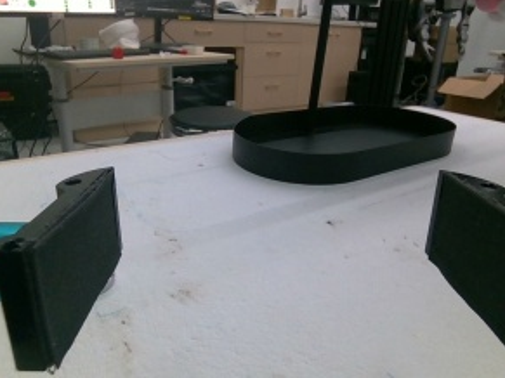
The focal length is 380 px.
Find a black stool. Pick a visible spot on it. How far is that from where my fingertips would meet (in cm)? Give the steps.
Where the fingertips would meet: pixel (268, 194), depth: about 11.4 cm
Black stool: pixel (198, 120), depth: about 132.0 cm
Forward = object depth - fingertip depth = 132.0 - 11.4 = 120.6 cm
Right of the fingertips: about -14.2 cm
Down from the fingertips: about -18.1 cm
Total distance = sqrt(forward^2 + right^2 + down^2) = sqrt(120.6^2 + (-14.2)^2 + (-18.1)^2) = 122.8 cm
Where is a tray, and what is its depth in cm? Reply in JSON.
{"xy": [321, 144], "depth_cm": 46.1}
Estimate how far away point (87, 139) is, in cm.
224.8
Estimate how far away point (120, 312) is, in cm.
18.4
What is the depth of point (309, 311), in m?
0.189
